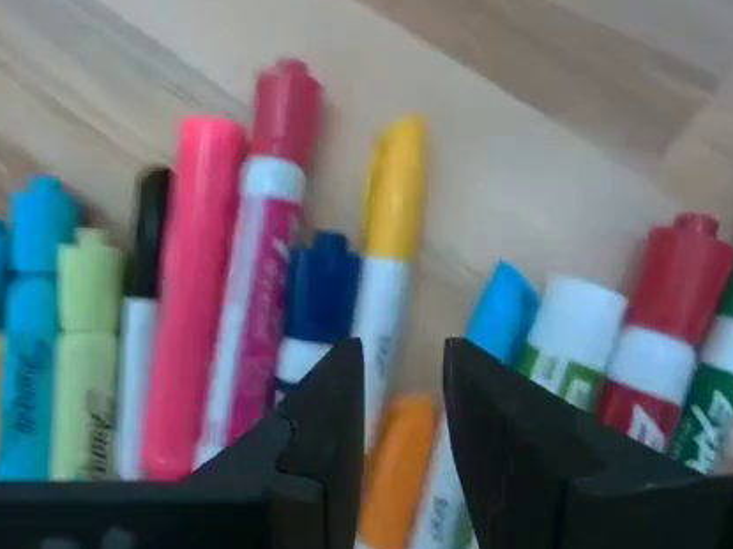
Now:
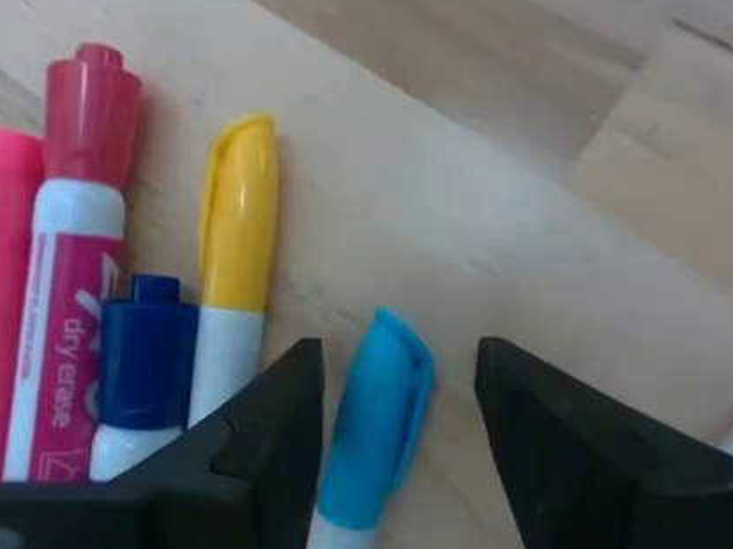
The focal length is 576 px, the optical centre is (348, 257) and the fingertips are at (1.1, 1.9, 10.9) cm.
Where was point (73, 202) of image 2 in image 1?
[269, 175]
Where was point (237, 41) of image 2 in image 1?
[392, 61]
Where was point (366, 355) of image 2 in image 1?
[488, 299]
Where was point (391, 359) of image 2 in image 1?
[510, 300]
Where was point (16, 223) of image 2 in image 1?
[226, 189]
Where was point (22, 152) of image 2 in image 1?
[231, 138]
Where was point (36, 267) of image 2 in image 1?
[241, 222]
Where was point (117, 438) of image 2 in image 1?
[299, 347]
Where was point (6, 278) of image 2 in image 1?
[217, 230]
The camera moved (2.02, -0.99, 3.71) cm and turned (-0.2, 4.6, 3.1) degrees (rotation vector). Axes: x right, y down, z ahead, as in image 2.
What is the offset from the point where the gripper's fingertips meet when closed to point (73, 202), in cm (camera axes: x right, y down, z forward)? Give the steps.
Same point in image 1: (269, 175)
Lens distortion: small
Corrected for the turn = (269, 175) rotated by (0.2, -4.6, -3.1) degrees = (217, 177)
Parallax in x = 217 - 73 = 144 px
Pixels from centre = 217 - 348 = -131 px
Depth = (focal length * move right - pixels from centre * move ahead) / parallax = (576 * 2.02 - (-131) * 3.71) / 144 = (1163.52 - (-486.01)) / 144 = 1649.53 / 144 = 11.5 cm
Right of the camera = (x - centre x) * depth / focal length = (73 - 348) * 11.5 / 576 = -5.5 cm
Down from the camera = (y - centre y) * depth / focal length = (202 - 257) * 11.5 / 576 = -1.1 cm
Offset = (right, down, depth) - fingertips = (-5.5, -1.1, 11.5) - (1.1, 1.9, 10.9) = (-6.6, -3.0, 0.6) cm
Would the fingertips close on that exact spot? no
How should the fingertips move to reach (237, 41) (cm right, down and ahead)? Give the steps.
Same point in image 1: (392, 61)
Lens distortion: small
Corrected for the turn = (392, 61) rotated by (0.2, -4.6, -3.1) degrees = (335, 58)
Parallax in x = 335 - 237 = 98 px
Pixels from centre = 335 - 348 = -13 px
Depth = (focal length * move right - pixels from centre * move ahead) / parallax = (576 * 2.02 - (-13) * 3.71) / 98 = (1163.52 - (-48.23)) / 98 = 1211.75 / 98 = 12.4 cm
Right of the camera = (x - centre x) * depth / focal length = (237 - 348) * 12.4 / 576 = -2.4 cm
Down from the camera = (y - centre y) * depth / focal length = (41 - 257) * 12.4 / 576 = -4.7 cm
Offset = (right, down, depth) - fingertips = (-2.4, -4.7, 12.4) - (1.1, 1.9, 10.9) = (-3.5, -6.6, 1.5) cm
Would the fingertips close on that exact spot? no
